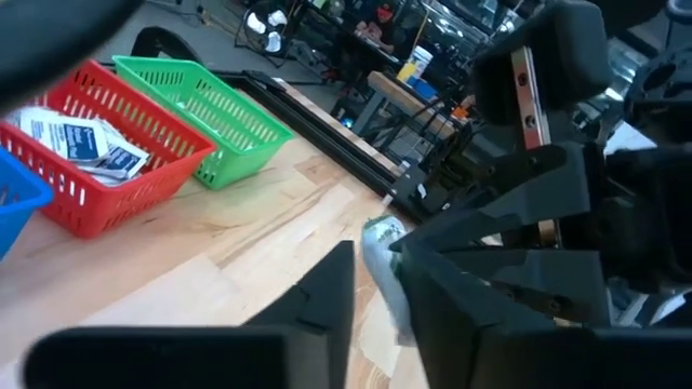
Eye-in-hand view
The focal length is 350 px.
Query: Should the hand be moved left or right to match up with the blue basket near (x=25, y=190)?
Result: left
Query: Quick check: fingertips to the blue basket near (x=25, y=190), along the approach axis, how far? Give it in centimetres. Just the number.
Result: 6.6
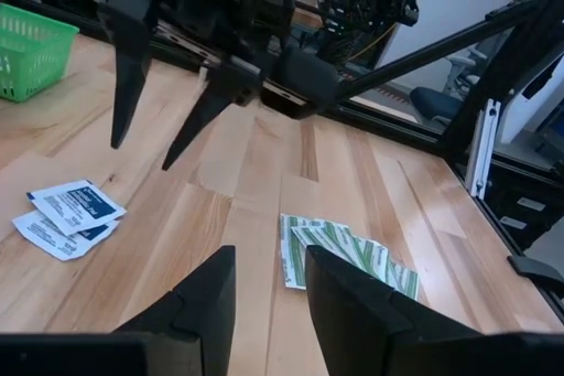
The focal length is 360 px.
Query: Should the hand be moved left or right to match up with the small white packet near (x=73, y=203)?
Result: left
Query: Quick check: fingertips to the small white packet near (x=73, y=203), along the approach axis, how far? Give it in centimetres. Just the number.
Result: 14.6
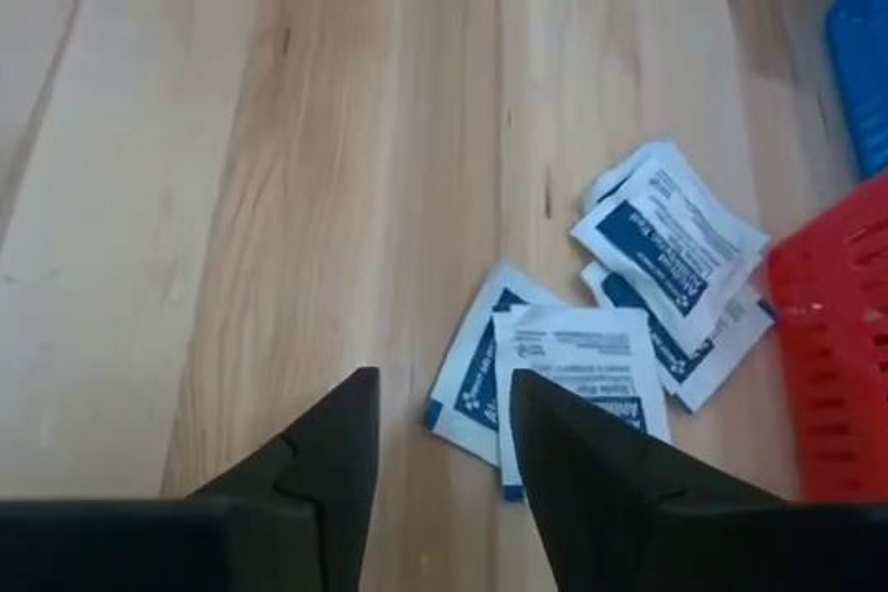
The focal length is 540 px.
Query: Should the hand be moved left or right to match up with the blue basket near (x=872, y=25)?
Result: right
Query: Quick check: fingertips to the red basket near (x=846, y=263), along the approach axis, how far? Give it in centimetres. Just the number.
Result: 4.5
